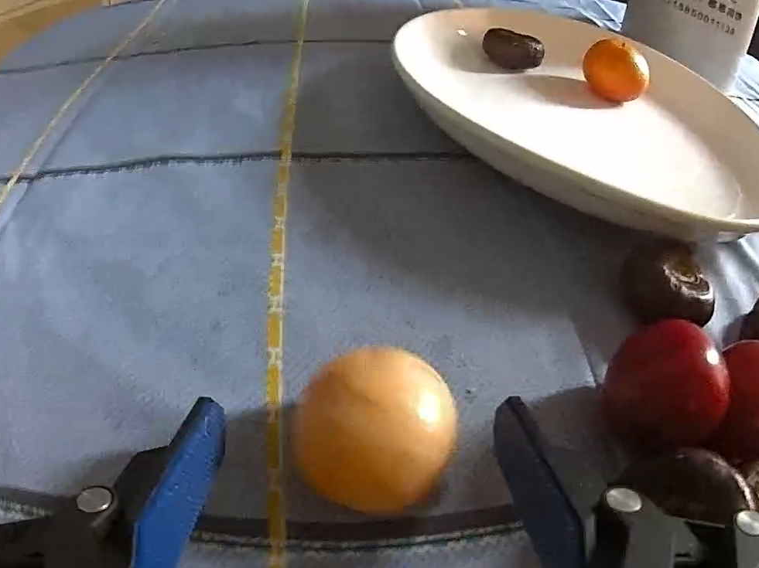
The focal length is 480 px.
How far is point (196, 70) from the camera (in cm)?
29.1
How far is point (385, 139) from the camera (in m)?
0.234
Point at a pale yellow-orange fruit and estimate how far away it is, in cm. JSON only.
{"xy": [376, 429], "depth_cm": 10.3}
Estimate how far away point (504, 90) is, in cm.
26.7
